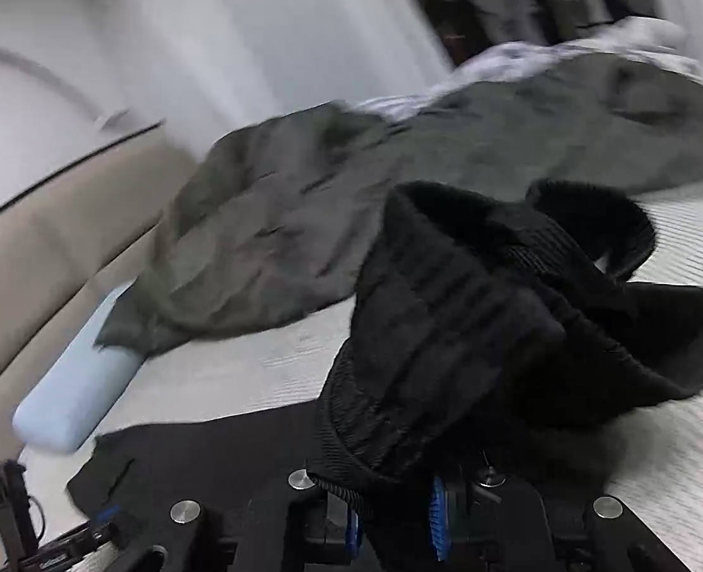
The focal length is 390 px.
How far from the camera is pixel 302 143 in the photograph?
0.852 m

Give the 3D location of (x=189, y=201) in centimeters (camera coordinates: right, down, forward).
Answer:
(-43.2, -22.7, 96.7)

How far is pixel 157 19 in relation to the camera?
168.0 cm

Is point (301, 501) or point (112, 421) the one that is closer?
point (301, 501)

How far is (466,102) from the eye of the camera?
2.475ft

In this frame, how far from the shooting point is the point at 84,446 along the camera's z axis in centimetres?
72.5

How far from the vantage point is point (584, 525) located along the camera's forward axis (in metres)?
0.057

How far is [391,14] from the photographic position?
4.946ft

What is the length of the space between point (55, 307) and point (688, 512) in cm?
171.0

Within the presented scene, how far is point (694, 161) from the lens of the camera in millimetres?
355

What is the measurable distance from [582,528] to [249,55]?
2194 millimetres

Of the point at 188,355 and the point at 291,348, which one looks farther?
the point at 188,355

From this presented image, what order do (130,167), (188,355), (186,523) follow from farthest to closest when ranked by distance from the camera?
(130,167) > (188,355) > (186,523)

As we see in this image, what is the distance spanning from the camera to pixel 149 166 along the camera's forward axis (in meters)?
1.763

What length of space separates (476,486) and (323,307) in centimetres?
58.2

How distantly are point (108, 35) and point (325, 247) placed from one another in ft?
7.970

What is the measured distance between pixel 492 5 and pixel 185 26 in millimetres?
2527

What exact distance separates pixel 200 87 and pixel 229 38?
1.056ft

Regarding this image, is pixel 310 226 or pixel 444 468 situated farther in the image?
pixel 310 226

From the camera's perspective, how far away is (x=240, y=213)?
835mm

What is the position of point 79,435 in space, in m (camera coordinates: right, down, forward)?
(-0.679, 0.350, 0.740)

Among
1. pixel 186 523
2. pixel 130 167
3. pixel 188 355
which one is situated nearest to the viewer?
pixel 186 523

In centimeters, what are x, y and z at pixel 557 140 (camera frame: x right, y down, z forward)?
(32.7, -24.1, 54.4)
